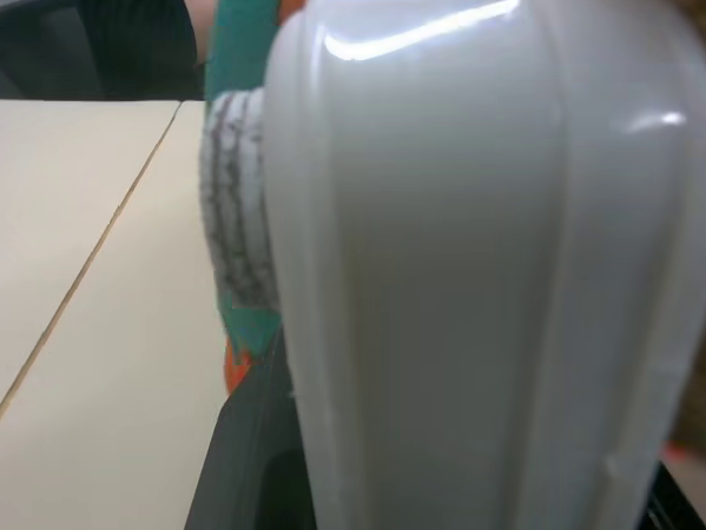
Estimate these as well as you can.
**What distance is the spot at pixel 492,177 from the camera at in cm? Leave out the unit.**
5.3

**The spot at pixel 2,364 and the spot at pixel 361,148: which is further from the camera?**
spot at pixel 2,364

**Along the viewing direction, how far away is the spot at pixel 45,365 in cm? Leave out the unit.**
28.4

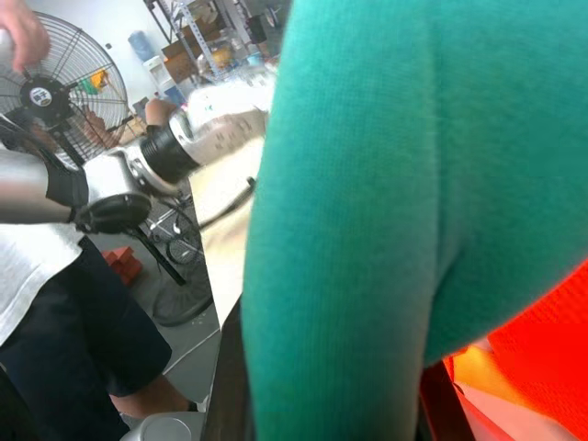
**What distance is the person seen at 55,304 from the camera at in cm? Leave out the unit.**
57.2

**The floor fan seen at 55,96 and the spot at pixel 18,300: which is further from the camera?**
floor fan seen at 55,96

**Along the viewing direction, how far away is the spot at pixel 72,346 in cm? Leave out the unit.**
59.0

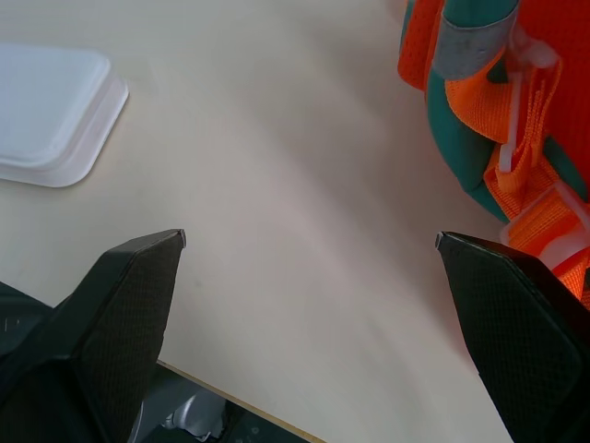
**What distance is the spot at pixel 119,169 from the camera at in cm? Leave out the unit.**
22.4

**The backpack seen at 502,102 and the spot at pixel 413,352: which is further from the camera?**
spot at pixel 413,352

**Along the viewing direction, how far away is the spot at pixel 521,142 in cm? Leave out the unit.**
11.6

